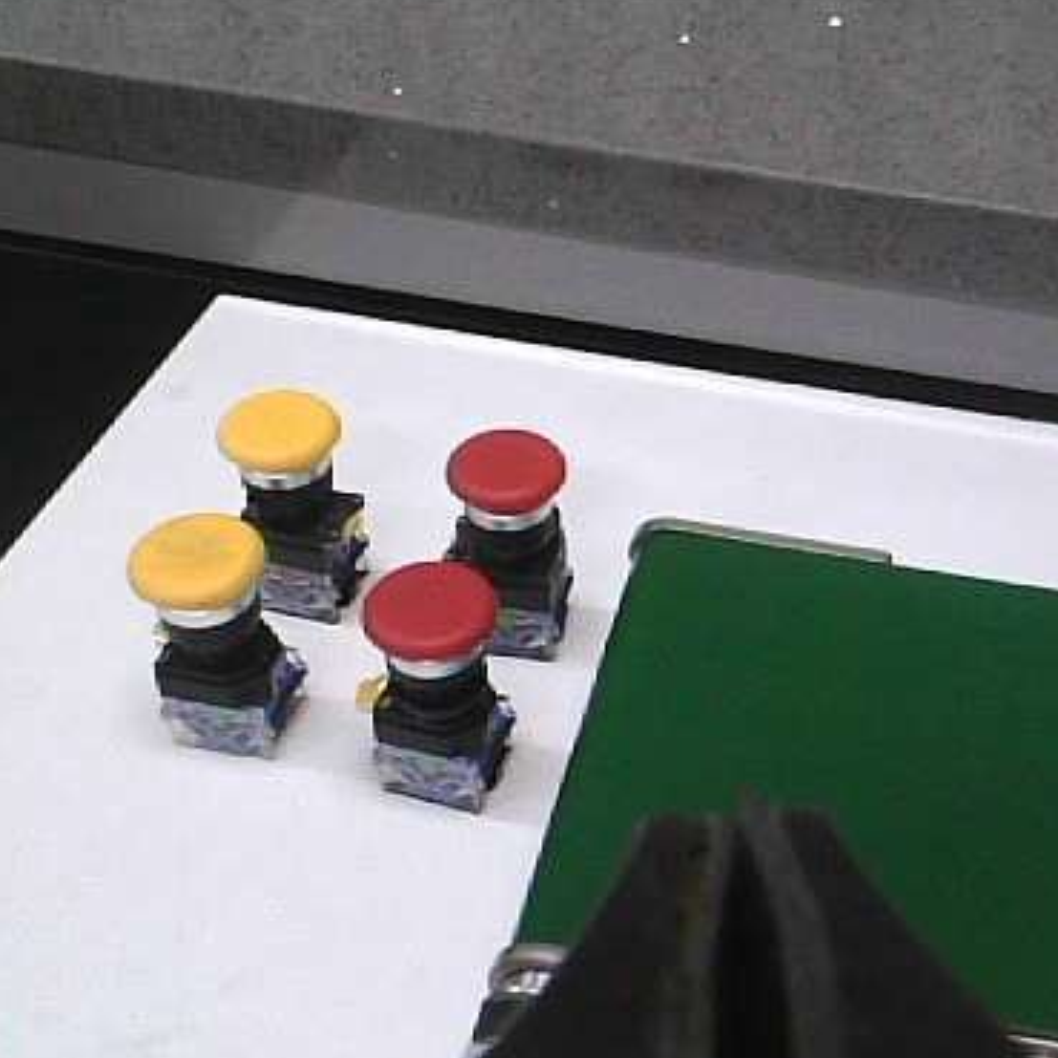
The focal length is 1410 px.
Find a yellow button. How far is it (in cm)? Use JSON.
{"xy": [196, 560], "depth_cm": 40.7}
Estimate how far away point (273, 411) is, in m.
0.457
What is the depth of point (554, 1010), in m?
0.081
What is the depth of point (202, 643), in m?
0.417
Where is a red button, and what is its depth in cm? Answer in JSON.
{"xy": [508, 471], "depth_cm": 44.5}
